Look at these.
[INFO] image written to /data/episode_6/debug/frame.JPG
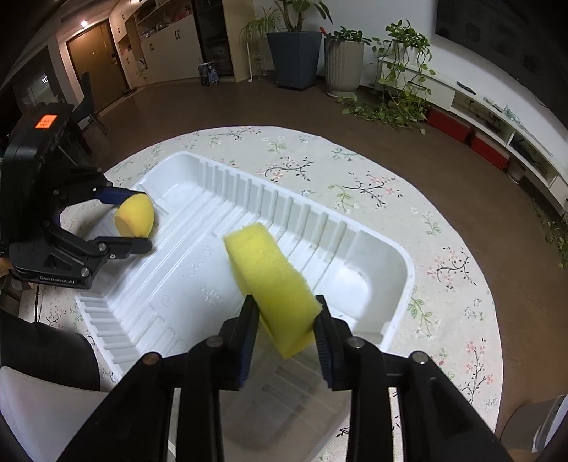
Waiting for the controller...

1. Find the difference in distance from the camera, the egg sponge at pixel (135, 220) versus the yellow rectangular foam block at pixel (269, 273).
5.0 cm
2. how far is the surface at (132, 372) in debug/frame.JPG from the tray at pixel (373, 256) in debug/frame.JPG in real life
15.8 cm
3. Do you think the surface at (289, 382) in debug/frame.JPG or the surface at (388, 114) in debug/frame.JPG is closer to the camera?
The surface at (289, 382) in debug/frame.JPG
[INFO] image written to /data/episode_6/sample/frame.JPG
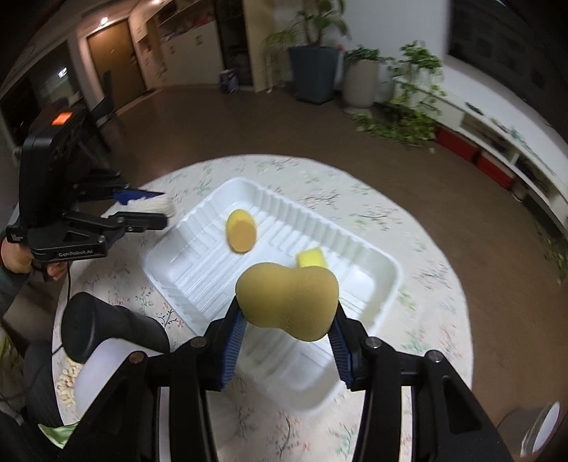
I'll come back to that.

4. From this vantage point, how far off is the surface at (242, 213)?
26.4 cm
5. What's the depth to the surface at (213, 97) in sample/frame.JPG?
193.8 cm
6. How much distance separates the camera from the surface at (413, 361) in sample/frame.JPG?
6.7 cm
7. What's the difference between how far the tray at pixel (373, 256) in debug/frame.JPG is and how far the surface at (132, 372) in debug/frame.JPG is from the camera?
9.9 cm
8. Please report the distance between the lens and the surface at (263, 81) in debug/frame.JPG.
165.4 cm
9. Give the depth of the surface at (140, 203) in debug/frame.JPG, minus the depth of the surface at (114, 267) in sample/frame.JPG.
-10.8 cm
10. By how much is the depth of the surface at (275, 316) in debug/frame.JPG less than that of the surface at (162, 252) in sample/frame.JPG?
16.1 cm
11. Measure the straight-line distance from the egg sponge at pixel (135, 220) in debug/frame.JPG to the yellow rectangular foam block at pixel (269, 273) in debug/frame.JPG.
13.7 cm
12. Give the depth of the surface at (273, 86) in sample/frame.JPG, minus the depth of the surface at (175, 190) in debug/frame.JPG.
161.4 cm
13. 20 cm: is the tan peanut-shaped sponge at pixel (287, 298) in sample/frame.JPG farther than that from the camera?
No
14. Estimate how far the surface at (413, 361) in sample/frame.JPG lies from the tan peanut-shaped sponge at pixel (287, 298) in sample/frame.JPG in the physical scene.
6.2 cm
